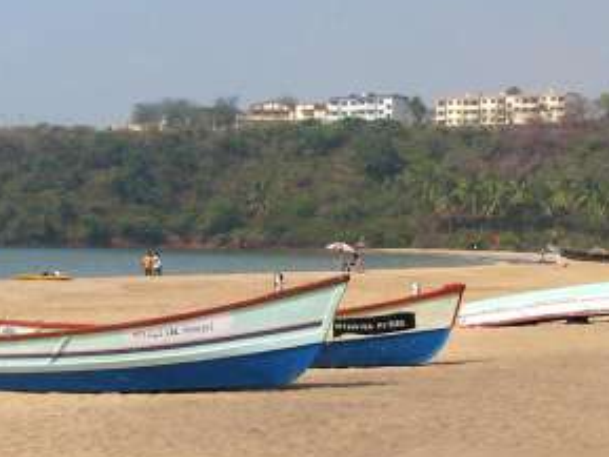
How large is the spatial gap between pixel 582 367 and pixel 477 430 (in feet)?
22.5

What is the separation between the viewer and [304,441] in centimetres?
1328

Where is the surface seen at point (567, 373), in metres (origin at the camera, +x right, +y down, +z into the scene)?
(3.77, 2.08, 19.37)

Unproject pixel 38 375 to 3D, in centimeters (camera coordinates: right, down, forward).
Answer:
(-329, 182, 1719)

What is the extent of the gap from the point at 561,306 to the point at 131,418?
16.2m

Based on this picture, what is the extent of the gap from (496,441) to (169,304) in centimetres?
3014

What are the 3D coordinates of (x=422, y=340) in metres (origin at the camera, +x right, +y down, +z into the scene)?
(1.84, 1.73, 21.12)

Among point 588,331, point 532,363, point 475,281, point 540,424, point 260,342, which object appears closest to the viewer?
point 540,424

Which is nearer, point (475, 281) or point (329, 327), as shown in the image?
point (329, 327)

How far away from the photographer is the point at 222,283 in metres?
55.4

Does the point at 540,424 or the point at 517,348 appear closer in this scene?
the point at 540,424

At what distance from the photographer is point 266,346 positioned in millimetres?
16896

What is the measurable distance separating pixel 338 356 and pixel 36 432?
24.3ft

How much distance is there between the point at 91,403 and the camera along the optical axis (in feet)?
54.0

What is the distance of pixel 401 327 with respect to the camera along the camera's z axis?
20917 mm

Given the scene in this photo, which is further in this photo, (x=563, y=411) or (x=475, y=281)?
(x=475, y=281)

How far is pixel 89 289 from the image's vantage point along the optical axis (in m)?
51.1

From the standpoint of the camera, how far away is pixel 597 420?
47.4 feet

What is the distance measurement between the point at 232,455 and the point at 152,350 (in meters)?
4.56

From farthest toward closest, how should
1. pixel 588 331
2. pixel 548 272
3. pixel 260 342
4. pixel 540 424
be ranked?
pixel 548 272 → pixel 588 331 → pixel 260 342 → pixel 540 424

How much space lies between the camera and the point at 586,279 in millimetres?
63210

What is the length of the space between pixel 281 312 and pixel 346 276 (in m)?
0.98

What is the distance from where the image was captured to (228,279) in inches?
2329
